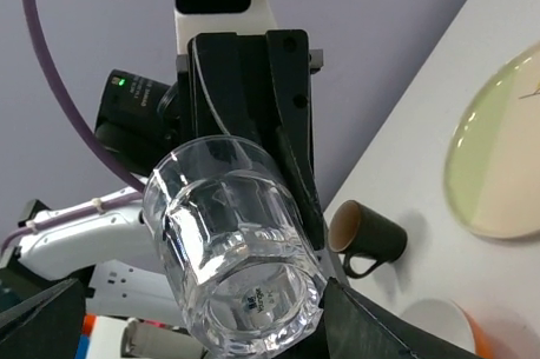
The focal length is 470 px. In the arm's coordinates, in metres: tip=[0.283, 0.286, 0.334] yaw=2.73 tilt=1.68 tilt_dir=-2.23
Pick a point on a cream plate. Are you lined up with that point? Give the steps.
Cream plate: at (514, 181)
Going straight down, the gripper lands at: (202, 290)
Error right in the picture ≈ 0.021 m
Error up in the picture ≈ 0.283 m
Picture right, in the arm's axes = (cos(yaw), sin(yaw)) = (cos(2.73), sin(2.73)) = (-0.916, 0.400)
Picture up, in the arm's axes = (-sin(yaw), cos(yaw)) = (-0.400, -0.916)
Move = error right × picture right + error up × picture up = 0.021 × (-0.916, 0.400) + 0.283 × (-0.400, -0.916) = (-0.132, -0.251) m
Goal = tip + move = (0.283, 0.286) + (-0.132, -0.251) = (0.151, 0.035) m
Distance to move = √((-0.132)² + (-0.251)²) = 0.284 m
Lined up (within 0.02 m)? 0.284 ≥ 0.02, so no
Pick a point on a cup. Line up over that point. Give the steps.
Cup: at (360, 232)
Going straight down, the gripper lands at: (202, 290)
Error right in the picture ≈ -0.119 m, after correcting for the viewing angle (in raw pixels, the point is right of the landing spot)
Error up in the picture ≈ 0.339 m
Picture right, in the arm's axes = (cos(yaw), sin(yaw)) = (cos(2.73), sin(2.73)) = (-0.916, 0.400)
Picture up, in the arm's axes = (-sin(yaw), cos(yaw)) = (-0.400, -0.916)
Move = error right × picture right + error up × picture up = -0.119 × (-0.916, 0.400) + 0.339 × (-0.400, -0.916) = (-0.027, -0.358) m
Goal = tip + move = (0.283, 0.286) + (-0.027, -0.358) = (0.256, -0.072) m
Distance to move = √((-0.027)² + (-0.358)²) = 0.359 m
Lined up before moving (within 0.02 m)? 0.359 ≥ 0.02, so no
